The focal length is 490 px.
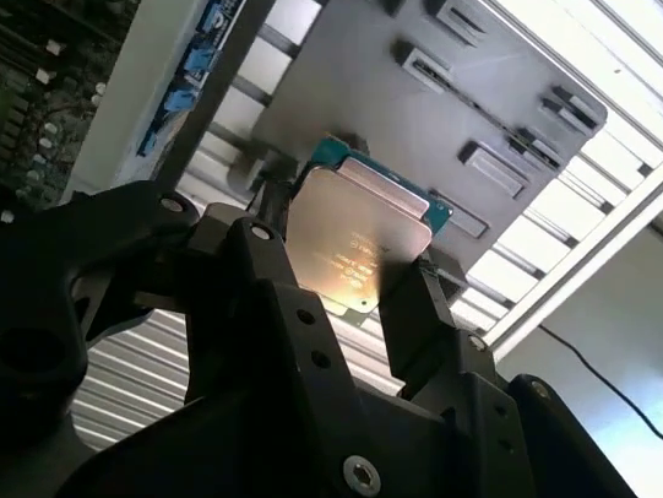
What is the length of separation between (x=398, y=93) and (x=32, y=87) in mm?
251

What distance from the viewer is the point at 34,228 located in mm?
80

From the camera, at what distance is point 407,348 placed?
0.132 m

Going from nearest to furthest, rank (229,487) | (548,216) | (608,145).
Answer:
(229,487), (608,145), (548,216)

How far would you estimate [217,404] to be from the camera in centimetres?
7.4

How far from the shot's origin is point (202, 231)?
110 mm

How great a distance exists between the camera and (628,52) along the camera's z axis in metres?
0.350

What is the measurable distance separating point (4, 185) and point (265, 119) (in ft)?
0.658

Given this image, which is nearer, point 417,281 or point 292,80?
point 417,281

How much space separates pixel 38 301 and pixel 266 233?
0.055 meters

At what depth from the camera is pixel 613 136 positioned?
0.380 m

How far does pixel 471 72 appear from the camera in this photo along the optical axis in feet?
1.126

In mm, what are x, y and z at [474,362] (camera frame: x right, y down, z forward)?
(33, 26, 110)

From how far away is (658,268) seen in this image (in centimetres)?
144.0

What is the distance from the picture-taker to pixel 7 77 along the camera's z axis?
320 mm

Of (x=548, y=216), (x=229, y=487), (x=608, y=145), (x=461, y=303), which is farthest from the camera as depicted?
(x=461, y=303)

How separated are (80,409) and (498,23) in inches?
20.94

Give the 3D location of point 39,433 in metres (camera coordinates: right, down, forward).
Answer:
(-0.037, 0.024, 0.061)

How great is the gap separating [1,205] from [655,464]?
2.403m

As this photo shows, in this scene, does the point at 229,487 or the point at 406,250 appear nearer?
the point at 229,487

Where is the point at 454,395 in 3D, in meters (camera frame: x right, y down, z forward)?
(0.025, 0.030, 0.097)

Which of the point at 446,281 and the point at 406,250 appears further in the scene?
the point at 446,281

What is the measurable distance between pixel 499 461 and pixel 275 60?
0.321 m
